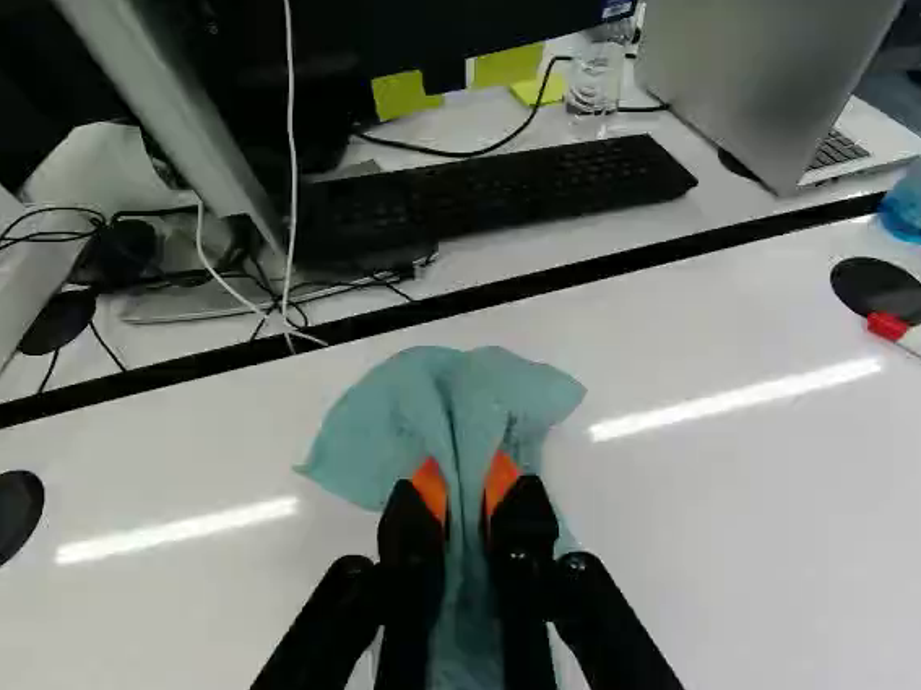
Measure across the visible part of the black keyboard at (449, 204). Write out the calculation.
Physical size ≈ 42.5 cm
Endpoints: (299, 227), (685, 169)
Size in pixels = sqrt((685 - 299)^2 + (227 - 169)^2) = 390 px
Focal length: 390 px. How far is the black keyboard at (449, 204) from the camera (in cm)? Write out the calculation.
Depth = focal length * physical size / size in pixels = 390 * 42.5 / 390 = 42.5 cm
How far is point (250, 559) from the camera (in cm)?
28.8
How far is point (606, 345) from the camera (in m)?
0.358
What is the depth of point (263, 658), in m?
0.256
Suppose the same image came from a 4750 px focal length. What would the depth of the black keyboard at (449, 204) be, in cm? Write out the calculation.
Depth = focal length * physical size / size in pixels = 4750 * 42.5 / 390 = 517.6 cm
